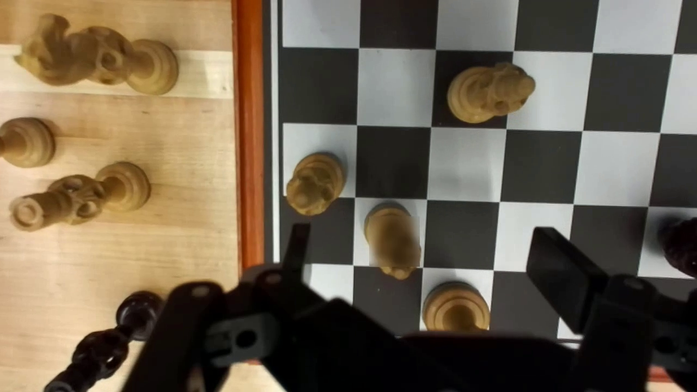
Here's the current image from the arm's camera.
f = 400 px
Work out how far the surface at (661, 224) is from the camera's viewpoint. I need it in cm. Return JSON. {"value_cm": 21.9}
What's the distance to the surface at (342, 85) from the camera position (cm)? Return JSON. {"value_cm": 21.3}
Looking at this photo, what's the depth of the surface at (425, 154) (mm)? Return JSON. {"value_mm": 218}
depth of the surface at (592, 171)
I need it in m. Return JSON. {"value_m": 0.216}
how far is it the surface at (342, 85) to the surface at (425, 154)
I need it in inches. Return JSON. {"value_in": 2.3}
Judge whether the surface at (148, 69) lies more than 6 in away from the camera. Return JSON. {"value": true}
